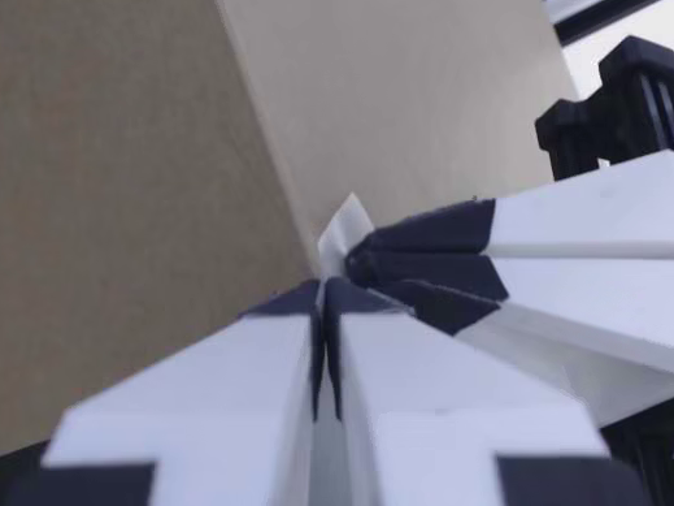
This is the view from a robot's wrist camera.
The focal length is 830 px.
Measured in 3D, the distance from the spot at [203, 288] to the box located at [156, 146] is 33 millimeters.
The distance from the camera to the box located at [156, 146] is 182 millimeters.
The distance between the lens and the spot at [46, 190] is 200 millimeters.
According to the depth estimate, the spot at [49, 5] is 197 millimeters from the camera.
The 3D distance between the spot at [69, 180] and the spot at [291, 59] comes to 60 millimeters.
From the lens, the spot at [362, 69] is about 228 millimeters away.
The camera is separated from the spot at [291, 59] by 192 millimeters.
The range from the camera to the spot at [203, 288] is 177 millimeters.
